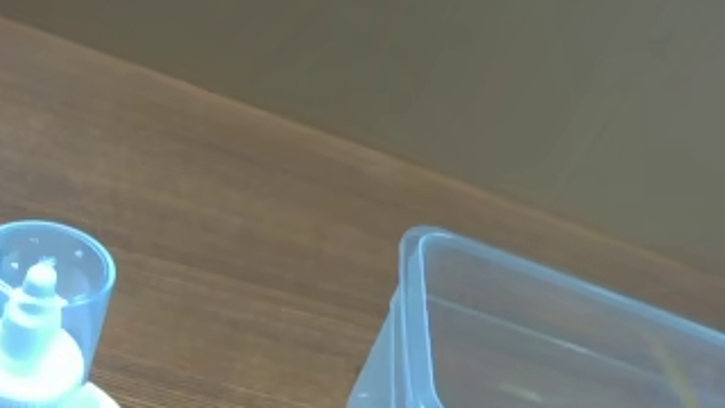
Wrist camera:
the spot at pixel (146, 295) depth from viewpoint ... 36.8cm
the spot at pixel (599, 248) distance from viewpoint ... 64.2cm
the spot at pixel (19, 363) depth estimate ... 15.6cm
